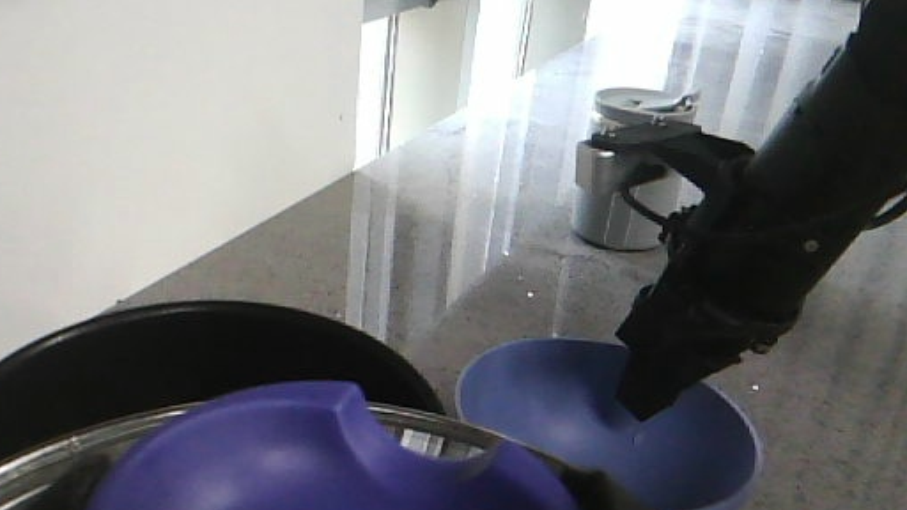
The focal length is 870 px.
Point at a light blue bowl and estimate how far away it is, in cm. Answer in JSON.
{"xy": [689, 461], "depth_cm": 46.2}
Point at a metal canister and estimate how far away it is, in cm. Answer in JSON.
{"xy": [608, 222], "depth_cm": 75.8}
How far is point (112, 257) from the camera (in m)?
0.62
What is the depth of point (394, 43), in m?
1.74
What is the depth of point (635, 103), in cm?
75.8
